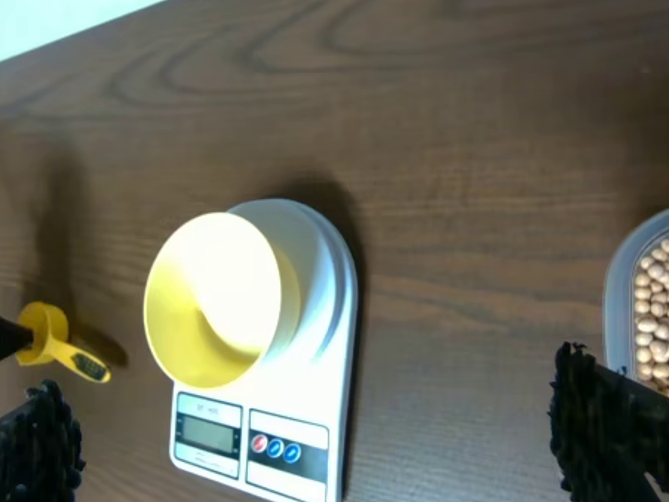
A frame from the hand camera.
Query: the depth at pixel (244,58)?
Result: 0.464 m
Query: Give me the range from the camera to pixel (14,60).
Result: 0.678 m
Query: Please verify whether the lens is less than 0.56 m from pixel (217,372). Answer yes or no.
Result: yes
